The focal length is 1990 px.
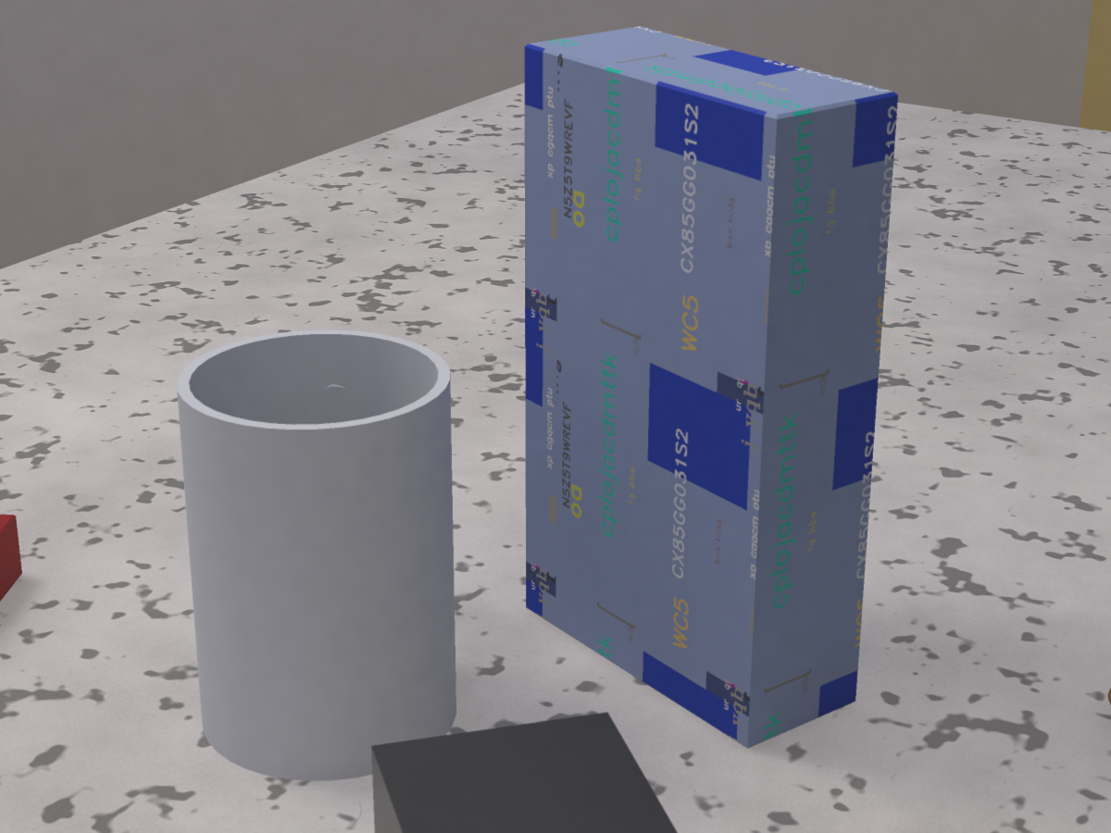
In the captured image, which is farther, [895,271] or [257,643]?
[895,271]

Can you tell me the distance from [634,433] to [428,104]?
2895mm

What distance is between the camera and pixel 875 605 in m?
0.587

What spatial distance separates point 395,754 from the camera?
39.6 cm

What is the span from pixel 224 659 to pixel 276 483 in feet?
0.180

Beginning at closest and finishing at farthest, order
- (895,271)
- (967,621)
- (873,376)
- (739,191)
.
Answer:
(739,191), (873,376), (967,621), (895,271)

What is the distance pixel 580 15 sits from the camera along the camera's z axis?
10.798 feet

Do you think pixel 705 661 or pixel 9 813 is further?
pixel 705 661

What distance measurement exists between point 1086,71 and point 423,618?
261.3cm

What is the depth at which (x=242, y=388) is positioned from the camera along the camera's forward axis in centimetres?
51.8

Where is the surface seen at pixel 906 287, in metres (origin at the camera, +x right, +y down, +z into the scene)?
(0.151, -0.055, 0.854)

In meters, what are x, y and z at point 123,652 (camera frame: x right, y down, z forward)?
(-0.121, 0.066, 0.559)

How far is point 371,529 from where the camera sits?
477 millimetres

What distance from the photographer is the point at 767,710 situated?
0.513m

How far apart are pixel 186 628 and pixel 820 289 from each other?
0.706 feet

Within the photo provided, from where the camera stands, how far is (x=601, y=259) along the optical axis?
20.25 inches

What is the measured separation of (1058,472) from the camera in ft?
2.216

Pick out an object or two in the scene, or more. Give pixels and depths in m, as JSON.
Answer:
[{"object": "mug", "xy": [319, 548], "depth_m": 0.475}]
